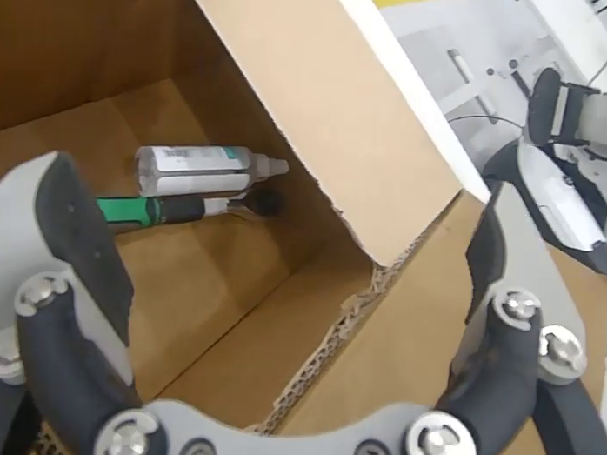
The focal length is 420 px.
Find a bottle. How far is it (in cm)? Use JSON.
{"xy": [203, 168], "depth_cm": 32.8}
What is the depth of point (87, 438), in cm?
6.0
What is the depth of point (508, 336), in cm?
7.4
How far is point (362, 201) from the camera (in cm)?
26.4
